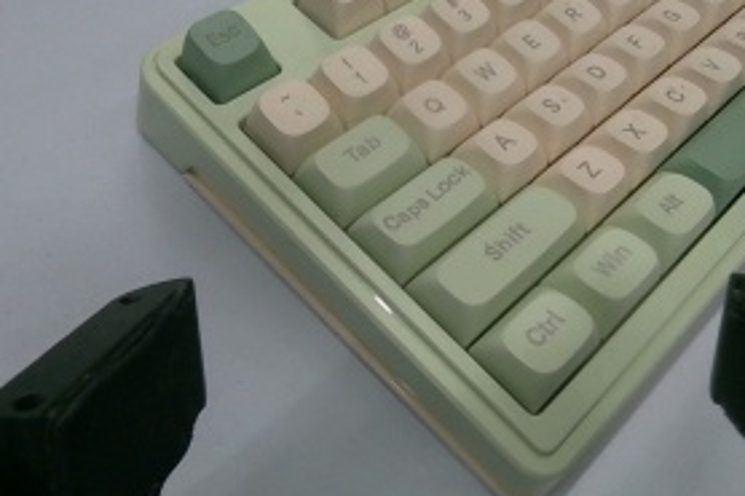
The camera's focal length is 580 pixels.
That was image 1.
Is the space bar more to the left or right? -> right
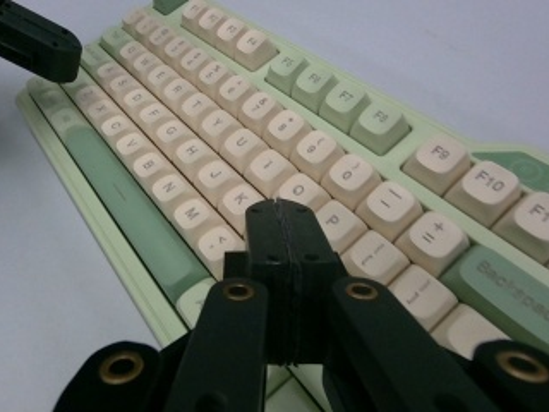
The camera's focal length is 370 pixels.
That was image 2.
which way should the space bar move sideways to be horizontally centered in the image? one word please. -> right
